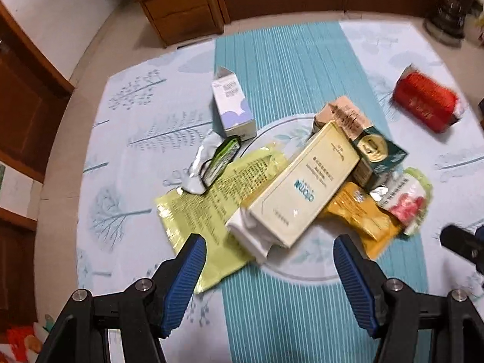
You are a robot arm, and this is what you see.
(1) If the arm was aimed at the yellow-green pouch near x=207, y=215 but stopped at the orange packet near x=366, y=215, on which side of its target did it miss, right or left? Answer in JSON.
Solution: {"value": "right"}
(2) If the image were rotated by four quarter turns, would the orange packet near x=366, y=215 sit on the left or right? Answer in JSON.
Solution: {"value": "right"}
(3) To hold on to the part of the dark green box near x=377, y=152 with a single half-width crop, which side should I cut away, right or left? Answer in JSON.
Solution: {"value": "left"}
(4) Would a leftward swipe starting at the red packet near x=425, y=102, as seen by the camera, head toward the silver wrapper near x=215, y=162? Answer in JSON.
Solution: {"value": "yes"}
